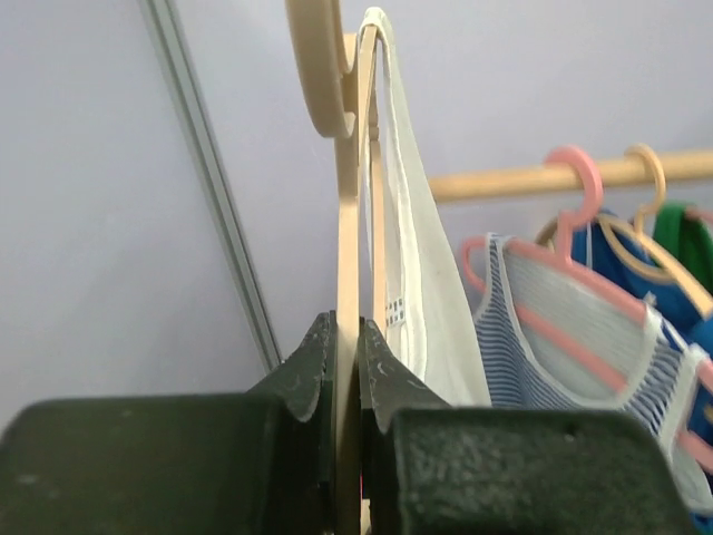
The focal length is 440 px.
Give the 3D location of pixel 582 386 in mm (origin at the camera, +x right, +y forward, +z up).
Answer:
(244, 470, -125)

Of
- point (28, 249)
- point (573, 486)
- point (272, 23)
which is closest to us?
point (573, 486)

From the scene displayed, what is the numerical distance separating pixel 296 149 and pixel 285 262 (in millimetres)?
195

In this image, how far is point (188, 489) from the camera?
0.030 m

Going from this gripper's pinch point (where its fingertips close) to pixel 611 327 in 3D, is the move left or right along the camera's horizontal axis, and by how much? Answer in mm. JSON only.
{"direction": "right", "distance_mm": 237}

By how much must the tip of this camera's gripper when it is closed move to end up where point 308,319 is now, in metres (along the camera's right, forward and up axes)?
(-0.090, 0.647, -0.068)

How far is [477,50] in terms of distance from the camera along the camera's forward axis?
55.9 centimetres

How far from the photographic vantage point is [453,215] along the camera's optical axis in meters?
0.659

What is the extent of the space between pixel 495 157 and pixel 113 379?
0.557 meters

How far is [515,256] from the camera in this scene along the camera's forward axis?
0.567 metres

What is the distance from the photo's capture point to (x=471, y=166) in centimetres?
63.4

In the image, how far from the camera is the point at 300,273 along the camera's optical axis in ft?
2.459

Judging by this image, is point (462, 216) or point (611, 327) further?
point (462, 216)

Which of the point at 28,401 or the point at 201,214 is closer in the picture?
the point at 28,401

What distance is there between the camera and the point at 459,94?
58.8 centimetres

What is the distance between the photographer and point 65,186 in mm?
403

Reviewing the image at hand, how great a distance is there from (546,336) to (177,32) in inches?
24.74

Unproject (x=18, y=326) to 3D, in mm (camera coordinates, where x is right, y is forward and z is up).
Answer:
(-276, 349, -44)

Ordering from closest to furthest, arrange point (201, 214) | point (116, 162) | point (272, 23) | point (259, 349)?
point (116, 162) → point (272, 23) → point (201, 214) → point (259, 349)

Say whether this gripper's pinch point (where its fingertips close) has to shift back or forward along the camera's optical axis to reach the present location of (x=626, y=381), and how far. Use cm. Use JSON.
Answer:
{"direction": "forward", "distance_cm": 23.7}

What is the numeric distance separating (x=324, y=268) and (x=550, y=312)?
1.213 ft

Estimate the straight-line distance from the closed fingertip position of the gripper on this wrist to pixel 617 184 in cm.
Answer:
35.6

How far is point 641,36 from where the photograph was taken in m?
0.531

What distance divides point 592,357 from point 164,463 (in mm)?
490

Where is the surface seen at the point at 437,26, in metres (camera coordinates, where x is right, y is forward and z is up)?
(0.102, 0.554, 0.315)

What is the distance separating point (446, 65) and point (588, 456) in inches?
24.40

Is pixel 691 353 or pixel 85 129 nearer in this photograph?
pixel 691 353
